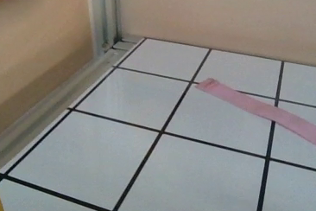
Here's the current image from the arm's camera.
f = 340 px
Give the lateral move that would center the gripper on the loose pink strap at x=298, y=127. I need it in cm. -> Right 12.8cm.
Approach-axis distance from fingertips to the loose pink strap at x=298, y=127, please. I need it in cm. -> Approximately 21.6cm.
